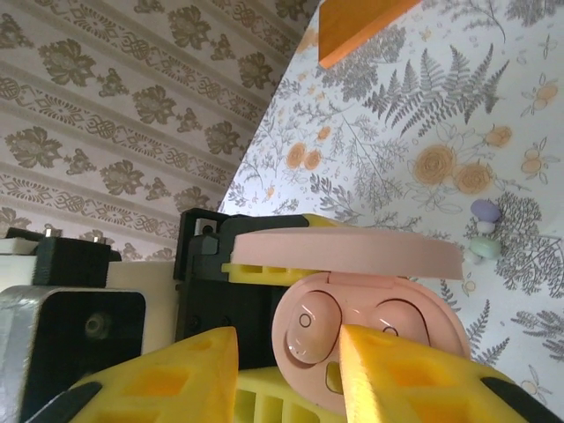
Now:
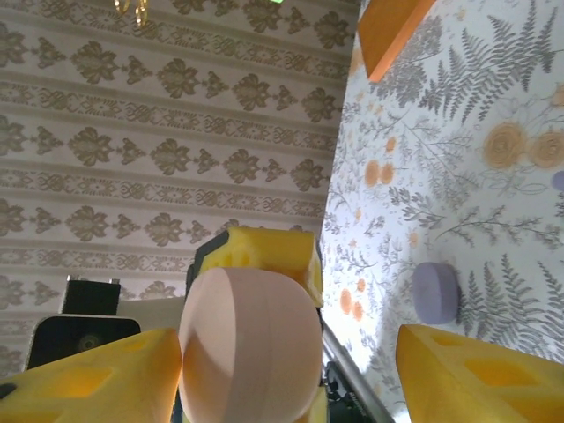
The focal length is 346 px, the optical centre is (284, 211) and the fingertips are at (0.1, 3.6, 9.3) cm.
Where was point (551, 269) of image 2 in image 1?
[447, 280]
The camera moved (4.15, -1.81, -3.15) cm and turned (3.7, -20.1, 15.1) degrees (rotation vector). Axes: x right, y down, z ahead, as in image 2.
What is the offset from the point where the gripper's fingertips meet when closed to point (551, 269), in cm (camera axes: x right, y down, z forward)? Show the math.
Match in image 1: (447, 280)
Lens distortion: small
With the camera's turn undone = (447, 280) rotated by (-3.7, 20.1, -15.1) degrees = (659, 249)
Disparity in x = 659 - 551 = 108 px
Pixels from centre = 659 - 284 = 375 px
Depth = (focal length · move right - pixels from centre · move ahead) / disparity = (346 · 4.15 - 375 · (-3.15)) / 108 = (1435.9 - (-1181.25)) / 108 = 2617.15 / 108 = 24.2 cm
Right of the camera ≈ 19.0 cm
Down from the camera ≈ 4.1 cm
Offset = (right, down, depth) - fingertips = (19.0, 4.1, 24.2) - (0.1, 3.6, 9.3) = (18.9, 0.5, 14.9) cm
If I closed now, would that point be between the fingertips? no
